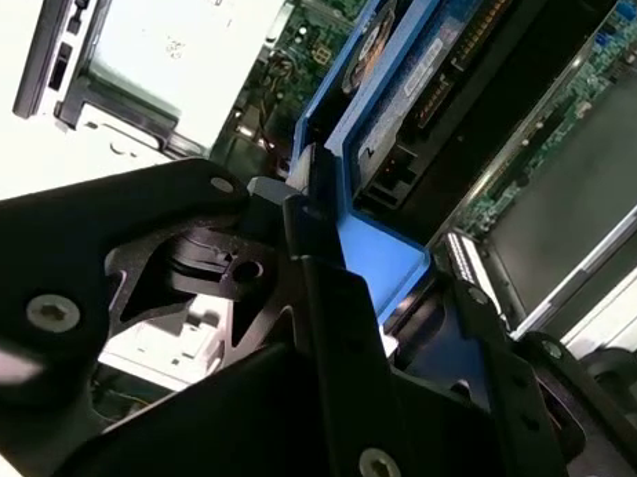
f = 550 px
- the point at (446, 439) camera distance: 0.082 m
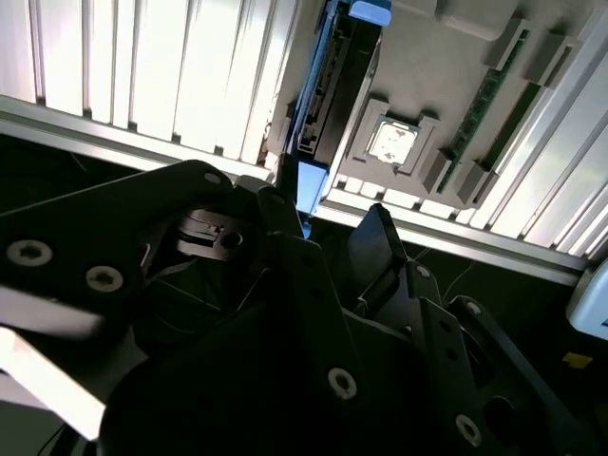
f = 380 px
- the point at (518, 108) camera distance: 0.310 m
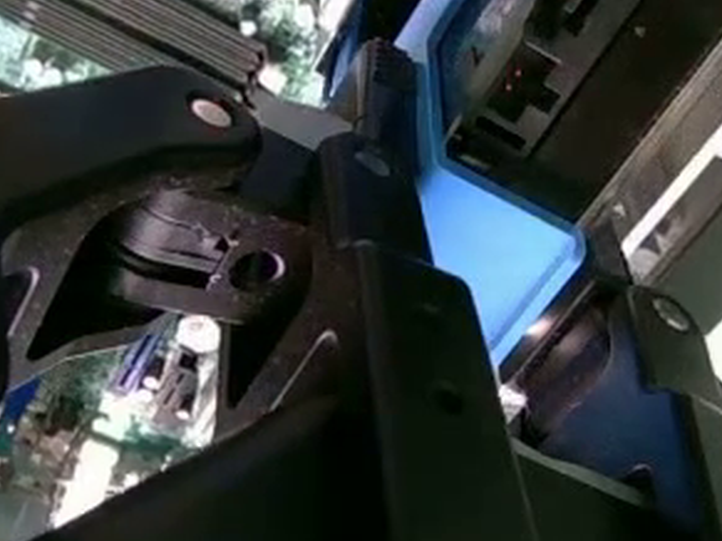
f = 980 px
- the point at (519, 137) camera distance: 0.141 m
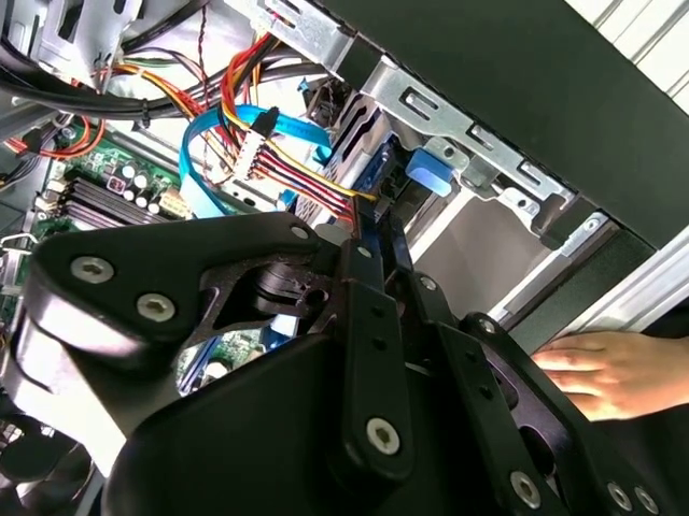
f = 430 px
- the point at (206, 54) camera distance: 0.268 m
